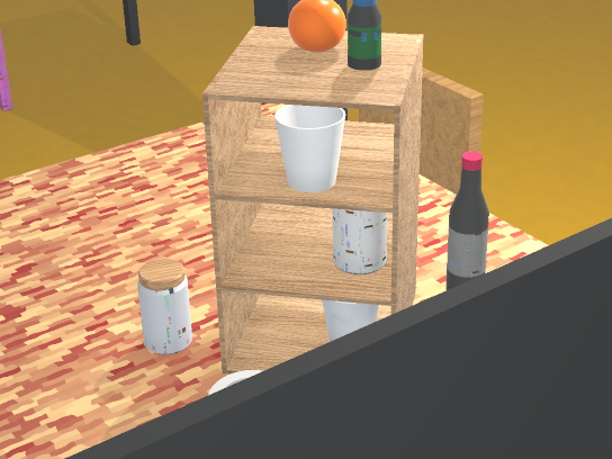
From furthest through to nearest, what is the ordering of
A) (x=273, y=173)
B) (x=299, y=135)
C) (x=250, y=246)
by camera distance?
(x=250, y=246) > (x=273, y=173) > (x=299, y=135)

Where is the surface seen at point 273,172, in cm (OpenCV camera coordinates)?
(-4.2, -7.5, 143.6)

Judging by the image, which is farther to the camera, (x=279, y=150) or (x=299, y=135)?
(x=279, y=150)

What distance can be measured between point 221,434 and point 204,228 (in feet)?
3.853

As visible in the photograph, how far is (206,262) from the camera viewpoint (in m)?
1.785

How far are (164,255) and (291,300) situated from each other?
26.2 cm

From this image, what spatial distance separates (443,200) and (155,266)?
24.66 inches

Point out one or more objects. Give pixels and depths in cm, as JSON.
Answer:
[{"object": "bottle", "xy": [365, 32], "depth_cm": 135.0}, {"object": "cup", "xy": [311, 145], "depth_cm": 134.0}, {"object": "jar", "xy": [164, 306], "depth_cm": 152.0}]

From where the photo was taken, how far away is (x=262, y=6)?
292.7 cm

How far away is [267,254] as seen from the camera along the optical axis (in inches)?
59.86

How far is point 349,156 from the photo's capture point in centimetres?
147.2

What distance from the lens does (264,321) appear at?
5.322ft

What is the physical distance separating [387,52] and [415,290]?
1.402 ft

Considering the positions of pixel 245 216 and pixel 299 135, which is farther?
pixel 245 216

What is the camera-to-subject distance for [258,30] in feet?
4.970

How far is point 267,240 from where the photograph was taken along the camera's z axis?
1.556 metres

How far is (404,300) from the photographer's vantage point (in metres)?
1.520

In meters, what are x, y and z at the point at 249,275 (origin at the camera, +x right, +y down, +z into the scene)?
(-0.077, 0.062, 1.475)
